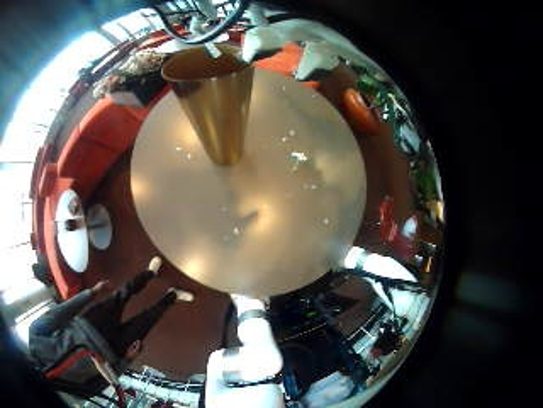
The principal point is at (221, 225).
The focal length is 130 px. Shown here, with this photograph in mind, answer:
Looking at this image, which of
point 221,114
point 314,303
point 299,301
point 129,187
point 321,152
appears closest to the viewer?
point 221,114

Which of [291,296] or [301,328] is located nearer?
[301,328]

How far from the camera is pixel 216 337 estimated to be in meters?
1.31

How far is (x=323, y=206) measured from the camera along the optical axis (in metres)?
0.33

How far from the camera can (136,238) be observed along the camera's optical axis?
124.4 cm

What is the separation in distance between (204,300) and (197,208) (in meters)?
1.25

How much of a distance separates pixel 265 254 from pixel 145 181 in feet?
1.44

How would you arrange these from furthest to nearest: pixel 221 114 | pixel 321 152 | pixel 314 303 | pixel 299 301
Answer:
pixel 299 301 → pixel 314 303 → pixel 321 152 → pixel 221 114

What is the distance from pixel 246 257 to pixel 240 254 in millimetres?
23

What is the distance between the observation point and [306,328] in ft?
1.06

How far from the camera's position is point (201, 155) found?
33.6 centimetres

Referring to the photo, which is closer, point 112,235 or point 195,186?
point 195,186

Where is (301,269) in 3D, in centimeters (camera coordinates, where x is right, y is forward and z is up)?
(26.3, 35.8, -14.0)

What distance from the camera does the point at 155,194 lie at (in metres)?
0.36

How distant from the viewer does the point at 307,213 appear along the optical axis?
335 millimetres

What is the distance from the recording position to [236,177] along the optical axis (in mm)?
338

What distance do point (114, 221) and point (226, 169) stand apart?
1.57m

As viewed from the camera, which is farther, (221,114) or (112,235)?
(112,235)

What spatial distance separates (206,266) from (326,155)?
537mm

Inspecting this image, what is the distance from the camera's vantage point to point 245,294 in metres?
0.38

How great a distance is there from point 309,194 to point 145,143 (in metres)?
0.55

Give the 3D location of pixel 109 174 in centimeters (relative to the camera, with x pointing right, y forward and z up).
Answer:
(-138.5, 118.6, 65.3)

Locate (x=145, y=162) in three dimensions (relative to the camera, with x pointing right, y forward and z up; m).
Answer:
(-0.245, 0.349, 0.209)
